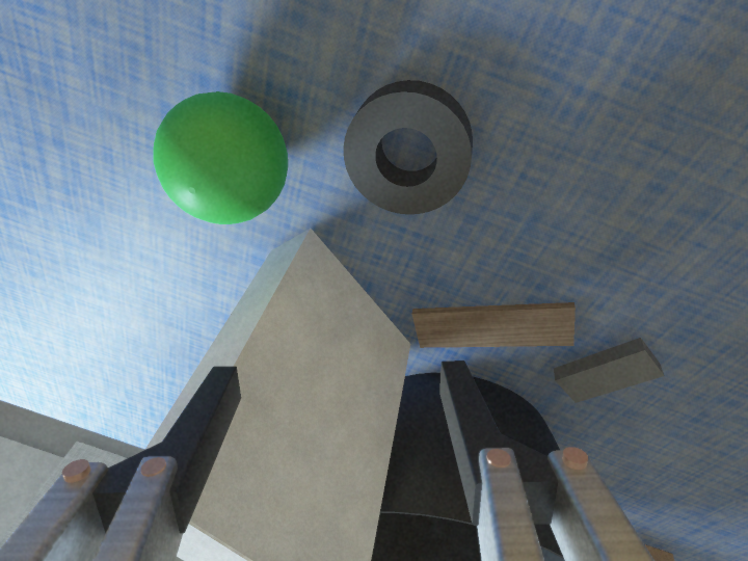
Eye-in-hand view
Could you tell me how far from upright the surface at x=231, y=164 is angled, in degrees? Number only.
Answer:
51
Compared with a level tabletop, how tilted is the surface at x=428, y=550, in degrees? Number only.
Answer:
78
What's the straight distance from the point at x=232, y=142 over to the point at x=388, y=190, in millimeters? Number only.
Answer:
84
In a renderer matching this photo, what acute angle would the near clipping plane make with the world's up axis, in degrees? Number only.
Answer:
49
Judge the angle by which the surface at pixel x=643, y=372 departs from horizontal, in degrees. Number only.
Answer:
0
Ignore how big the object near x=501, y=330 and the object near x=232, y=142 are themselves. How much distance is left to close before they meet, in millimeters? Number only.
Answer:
125
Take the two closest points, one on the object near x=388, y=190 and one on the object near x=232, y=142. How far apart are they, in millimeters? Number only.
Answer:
30
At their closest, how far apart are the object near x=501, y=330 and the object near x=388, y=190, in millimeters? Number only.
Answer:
86
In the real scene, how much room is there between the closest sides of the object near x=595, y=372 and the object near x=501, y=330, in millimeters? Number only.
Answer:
19
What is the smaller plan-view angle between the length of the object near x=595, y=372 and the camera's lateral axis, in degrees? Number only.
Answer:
43
